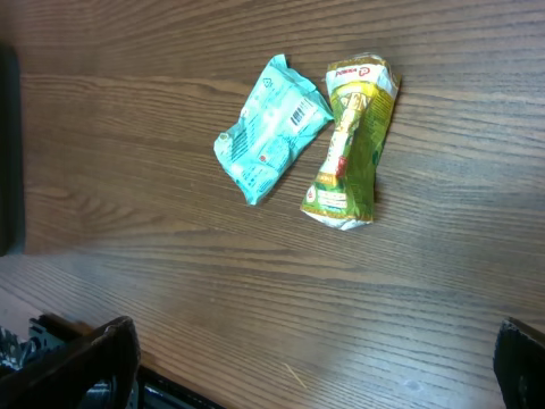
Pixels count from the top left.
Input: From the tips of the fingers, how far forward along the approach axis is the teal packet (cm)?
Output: Approximately 26.8 cm
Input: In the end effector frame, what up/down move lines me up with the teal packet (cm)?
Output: Up by 0.5 cm
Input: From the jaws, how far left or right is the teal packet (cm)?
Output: Left by 2.7 cm
